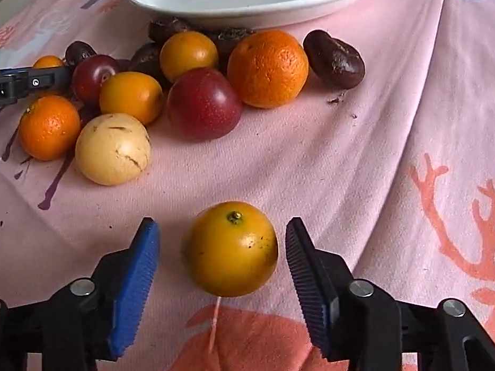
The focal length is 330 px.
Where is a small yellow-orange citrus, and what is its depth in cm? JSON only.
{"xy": [230, 249], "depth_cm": 10.5}
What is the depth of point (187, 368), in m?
0.103
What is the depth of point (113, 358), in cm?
6.2
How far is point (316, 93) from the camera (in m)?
0.192
